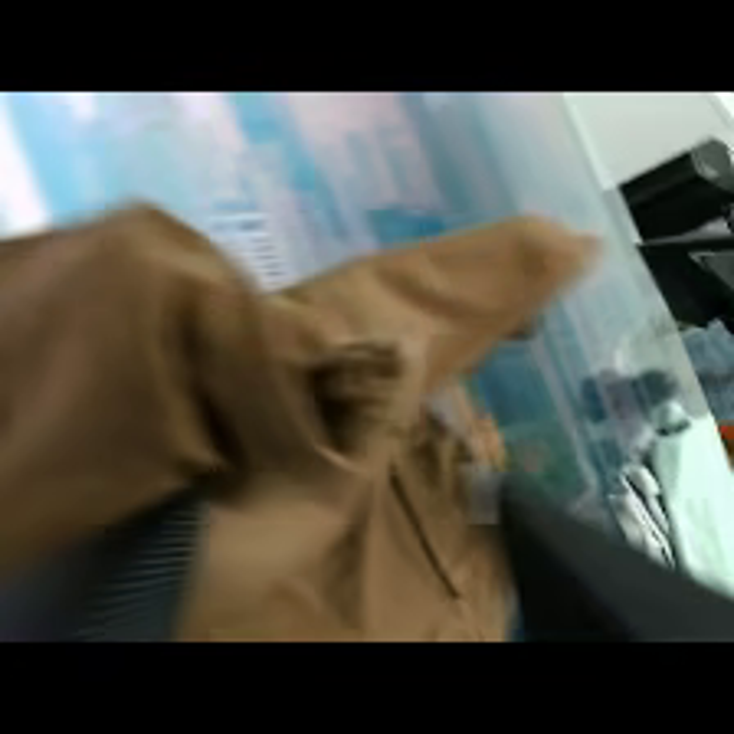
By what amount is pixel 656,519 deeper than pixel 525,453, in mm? 115 mm.
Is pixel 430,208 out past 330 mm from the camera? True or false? True.
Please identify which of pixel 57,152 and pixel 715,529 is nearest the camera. Pixel 57,152.
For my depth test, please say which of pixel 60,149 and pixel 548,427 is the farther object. Pixel 548,427.
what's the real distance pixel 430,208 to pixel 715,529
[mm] 498 mm.
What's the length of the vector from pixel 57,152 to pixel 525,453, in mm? 481 mm.
